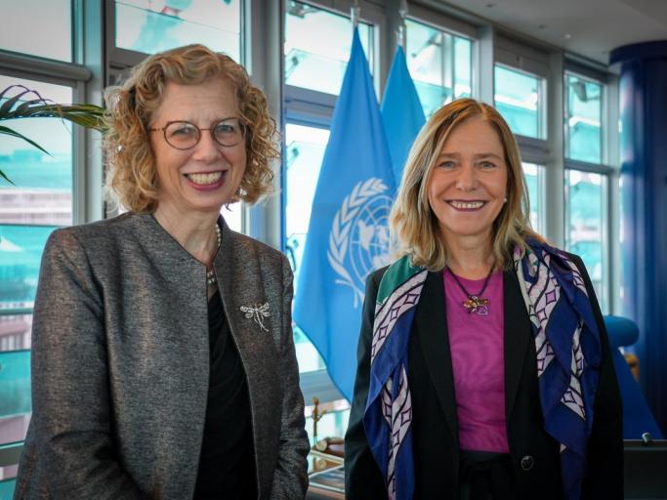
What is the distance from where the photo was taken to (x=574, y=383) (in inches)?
65.1

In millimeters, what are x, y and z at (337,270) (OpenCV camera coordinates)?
(19, 99, 3408)

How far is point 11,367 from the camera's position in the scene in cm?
287

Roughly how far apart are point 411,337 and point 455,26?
3.81m

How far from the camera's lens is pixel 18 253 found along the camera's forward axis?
2.89 m

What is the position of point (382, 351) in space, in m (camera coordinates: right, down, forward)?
(0.12, 0.24, 1.70)

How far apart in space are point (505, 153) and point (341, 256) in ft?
5.53

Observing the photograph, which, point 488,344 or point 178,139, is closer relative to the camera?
point 178,139

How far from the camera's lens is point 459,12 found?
16.0 feet

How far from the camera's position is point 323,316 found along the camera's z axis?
11.0ft

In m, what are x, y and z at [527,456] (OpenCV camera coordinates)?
(0.43, 0.45, 1.59)

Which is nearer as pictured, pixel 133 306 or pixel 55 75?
pixel 133 306

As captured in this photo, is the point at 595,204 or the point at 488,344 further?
the point at 595,204

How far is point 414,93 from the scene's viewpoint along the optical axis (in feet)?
12.5

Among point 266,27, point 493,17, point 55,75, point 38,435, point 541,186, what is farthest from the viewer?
point 541,186

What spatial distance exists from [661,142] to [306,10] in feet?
11.1

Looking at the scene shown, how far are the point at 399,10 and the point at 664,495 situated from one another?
2.99m

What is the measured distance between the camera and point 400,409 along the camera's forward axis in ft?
5.43

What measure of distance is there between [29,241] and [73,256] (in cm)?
184

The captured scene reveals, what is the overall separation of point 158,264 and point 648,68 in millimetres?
5571

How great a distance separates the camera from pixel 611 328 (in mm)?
3549

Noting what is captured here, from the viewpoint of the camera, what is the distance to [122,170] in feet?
4.55

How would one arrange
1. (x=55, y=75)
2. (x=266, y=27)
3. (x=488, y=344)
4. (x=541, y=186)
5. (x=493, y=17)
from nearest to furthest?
(x=488, y=344), (x=55, y=75), (x=266, y=27), (x=493, y=17), (x=541, y=186)
